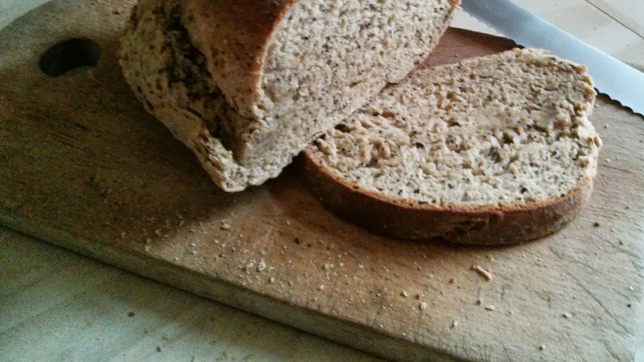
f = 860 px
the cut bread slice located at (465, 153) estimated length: 12.5 centimeters
